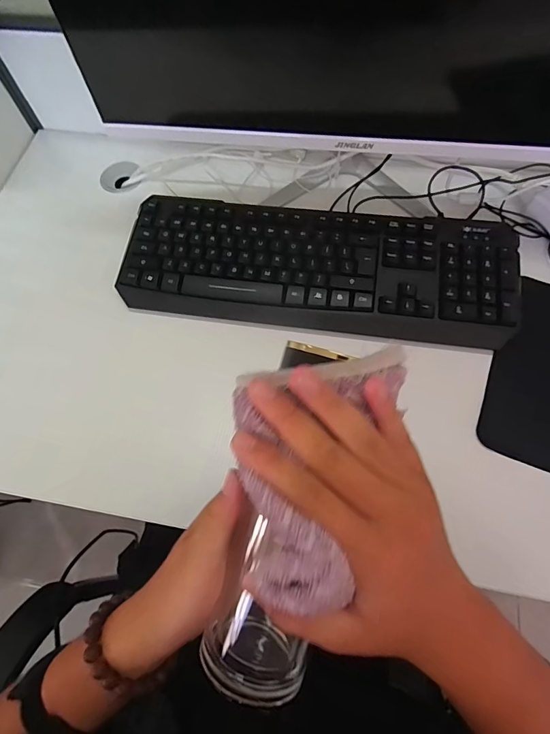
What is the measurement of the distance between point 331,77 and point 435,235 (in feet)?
1.733

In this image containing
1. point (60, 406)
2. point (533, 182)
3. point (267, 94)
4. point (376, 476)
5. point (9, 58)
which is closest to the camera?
point (376, 476)

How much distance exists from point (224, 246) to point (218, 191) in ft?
0.392

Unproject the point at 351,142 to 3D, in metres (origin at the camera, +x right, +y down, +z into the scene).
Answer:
(0.079, -0.233, 0.410)

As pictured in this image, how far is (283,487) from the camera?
0.582 feet

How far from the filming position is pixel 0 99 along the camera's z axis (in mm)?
516

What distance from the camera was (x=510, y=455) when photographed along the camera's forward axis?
0.358 m

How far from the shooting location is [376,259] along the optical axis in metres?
0.433

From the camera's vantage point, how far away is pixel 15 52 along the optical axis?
51.1cm

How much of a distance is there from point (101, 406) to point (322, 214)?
50.2cm

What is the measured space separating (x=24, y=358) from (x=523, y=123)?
0.768 m

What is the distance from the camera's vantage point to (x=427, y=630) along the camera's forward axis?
19.2cm

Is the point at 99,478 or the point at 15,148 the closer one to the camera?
the point at 15,148

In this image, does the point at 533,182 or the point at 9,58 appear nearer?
the point at 533,182

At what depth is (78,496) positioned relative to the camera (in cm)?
68.3

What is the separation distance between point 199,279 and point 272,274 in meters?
0.082

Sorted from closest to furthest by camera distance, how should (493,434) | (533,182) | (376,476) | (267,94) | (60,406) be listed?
(376,476) < (493,434) < (533,182) < (60,406) < (267,94)

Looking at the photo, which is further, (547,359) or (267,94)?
(267,94)

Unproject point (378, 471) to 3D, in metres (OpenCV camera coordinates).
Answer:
(0.048, 0.049, 0.185)

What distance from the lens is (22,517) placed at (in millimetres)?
1069

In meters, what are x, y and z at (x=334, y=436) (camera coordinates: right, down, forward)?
(0.028, 0.033, 0.186)

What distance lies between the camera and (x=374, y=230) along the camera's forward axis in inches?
17.55

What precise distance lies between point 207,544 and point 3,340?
0.500 meters
